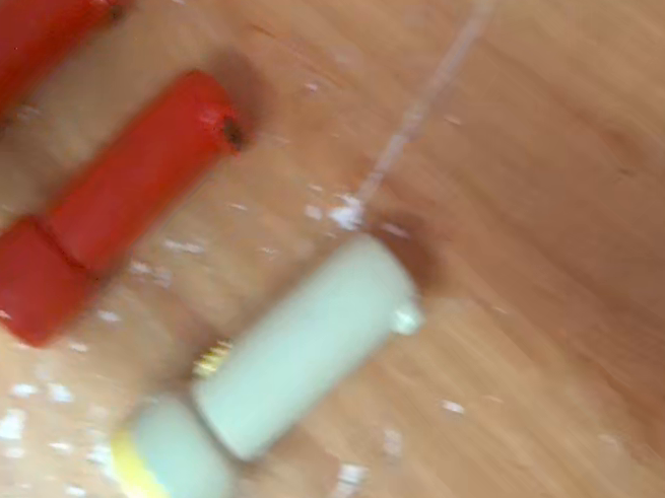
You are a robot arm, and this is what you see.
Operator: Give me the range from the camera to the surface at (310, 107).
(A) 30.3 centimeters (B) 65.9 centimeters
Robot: A
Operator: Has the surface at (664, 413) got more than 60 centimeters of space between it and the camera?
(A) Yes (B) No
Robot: B
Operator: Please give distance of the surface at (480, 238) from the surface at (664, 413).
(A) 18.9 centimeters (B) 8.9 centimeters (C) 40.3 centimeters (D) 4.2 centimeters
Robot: B
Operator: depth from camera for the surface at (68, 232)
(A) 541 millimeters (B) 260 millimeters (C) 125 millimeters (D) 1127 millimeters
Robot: B
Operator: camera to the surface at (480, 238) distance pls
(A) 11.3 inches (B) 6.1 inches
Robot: A
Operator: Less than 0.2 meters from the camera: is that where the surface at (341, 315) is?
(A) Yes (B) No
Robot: B
